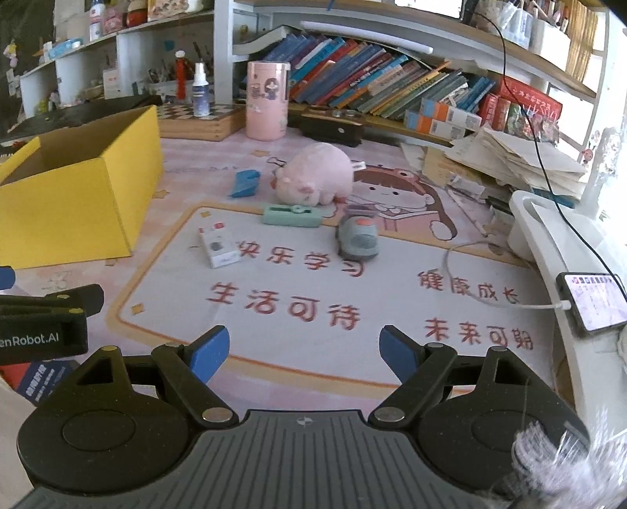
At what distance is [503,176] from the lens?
0.46 meters

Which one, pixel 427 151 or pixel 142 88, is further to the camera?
pixel 142 88

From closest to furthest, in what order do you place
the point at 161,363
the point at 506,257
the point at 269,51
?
the point at 161,363
the point at 506,257
the point at 269,51

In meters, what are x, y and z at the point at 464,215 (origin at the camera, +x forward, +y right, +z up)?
(0.405, 0.251, 0.071)

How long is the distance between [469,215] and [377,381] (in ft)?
1.07

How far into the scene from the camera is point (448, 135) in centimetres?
58.6

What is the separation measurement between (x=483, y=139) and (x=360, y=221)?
18.33 inches

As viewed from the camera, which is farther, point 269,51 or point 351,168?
point 269,51

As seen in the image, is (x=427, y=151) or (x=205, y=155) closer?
(x=205, y=155)

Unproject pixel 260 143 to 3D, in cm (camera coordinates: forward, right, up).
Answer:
(54.4, -8.4, 23.2)

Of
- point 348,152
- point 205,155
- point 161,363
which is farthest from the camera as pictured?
point 348,152

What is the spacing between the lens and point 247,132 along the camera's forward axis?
22.10 inches

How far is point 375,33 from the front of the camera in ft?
1.64

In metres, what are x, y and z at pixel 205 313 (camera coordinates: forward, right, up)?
(0.242, -0.085, -0.046)

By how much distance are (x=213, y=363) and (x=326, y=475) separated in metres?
0.08

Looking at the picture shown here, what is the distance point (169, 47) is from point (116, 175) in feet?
3.07

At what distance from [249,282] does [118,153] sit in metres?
0.19

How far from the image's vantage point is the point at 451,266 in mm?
313

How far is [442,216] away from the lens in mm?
395

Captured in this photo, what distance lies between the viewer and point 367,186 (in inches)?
17.22

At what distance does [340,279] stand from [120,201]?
0.24m

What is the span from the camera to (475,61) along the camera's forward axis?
0.54 metres

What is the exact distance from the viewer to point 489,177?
1.705 feet
